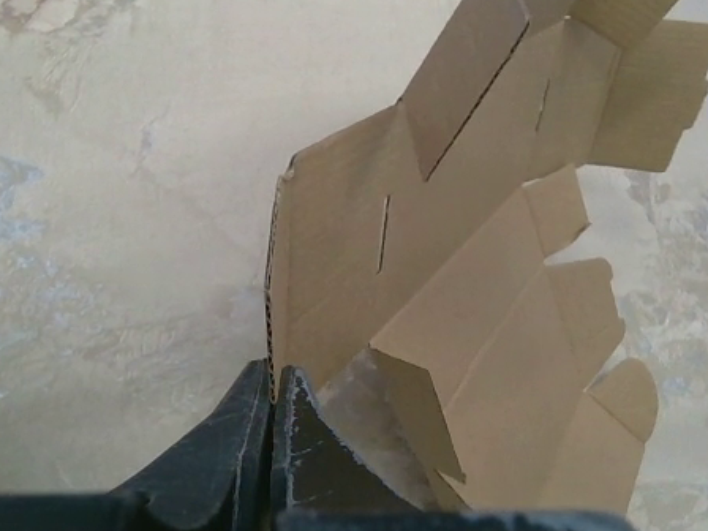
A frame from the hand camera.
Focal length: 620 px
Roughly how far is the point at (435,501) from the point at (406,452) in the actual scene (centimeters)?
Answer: 3
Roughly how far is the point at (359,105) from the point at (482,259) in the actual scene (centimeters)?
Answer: 21
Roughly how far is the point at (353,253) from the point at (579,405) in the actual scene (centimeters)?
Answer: 22
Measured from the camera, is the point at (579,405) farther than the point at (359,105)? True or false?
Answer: false
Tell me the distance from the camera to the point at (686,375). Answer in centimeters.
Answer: 43
